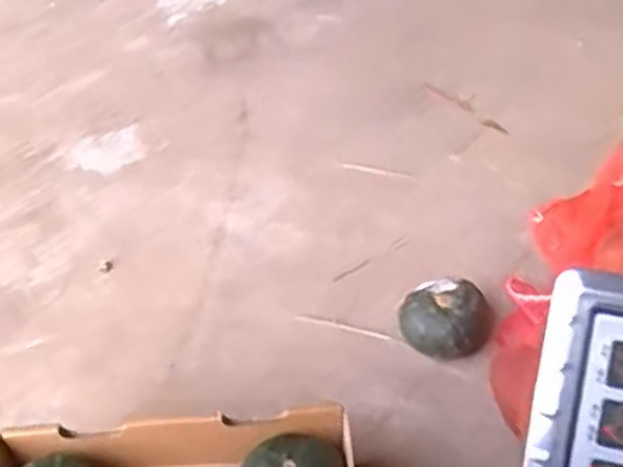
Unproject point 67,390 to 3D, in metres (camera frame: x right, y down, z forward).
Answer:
(-0.266, 0.172, 0.844)

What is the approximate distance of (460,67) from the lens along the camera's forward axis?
1.235 metres

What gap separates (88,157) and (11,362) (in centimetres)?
35.8

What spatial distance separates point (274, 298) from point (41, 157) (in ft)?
1.515

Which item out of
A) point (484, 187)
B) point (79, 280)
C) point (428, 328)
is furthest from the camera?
point (484, 187)

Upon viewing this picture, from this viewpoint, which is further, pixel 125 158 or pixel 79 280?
pixel 125 158

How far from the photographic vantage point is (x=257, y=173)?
3.541 feet

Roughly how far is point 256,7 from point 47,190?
0.542 m

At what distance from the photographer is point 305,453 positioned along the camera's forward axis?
0.648 m

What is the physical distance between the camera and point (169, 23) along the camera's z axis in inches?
54.84

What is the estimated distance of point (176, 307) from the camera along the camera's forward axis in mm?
914

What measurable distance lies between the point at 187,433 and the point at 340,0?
0.981 metres

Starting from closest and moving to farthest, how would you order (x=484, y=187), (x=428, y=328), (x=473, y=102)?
1. (x=428, y=328)
2. (x=484, y=187)
3. (x=473, y=102)

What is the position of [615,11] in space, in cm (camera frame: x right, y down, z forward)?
(54.8, -40.2, 136.3)

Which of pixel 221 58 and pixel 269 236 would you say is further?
pixel 221 58

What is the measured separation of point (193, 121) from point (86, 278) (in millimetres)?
334

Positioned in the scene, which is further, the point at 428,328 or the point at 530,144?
the point at 530,144

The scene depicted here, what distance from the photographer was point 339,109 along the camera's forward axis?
1.176m

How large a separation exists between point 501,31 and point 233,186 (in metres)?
0.583

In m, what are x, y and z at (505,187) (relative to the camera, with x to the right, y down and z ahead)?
(0.269, -0.064, 1.052)

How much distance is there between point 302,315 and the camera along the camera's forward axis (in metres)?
0.897

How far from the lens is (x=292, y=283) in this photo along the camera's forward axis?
36.61 inches

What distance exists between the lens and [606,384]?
0.394 m
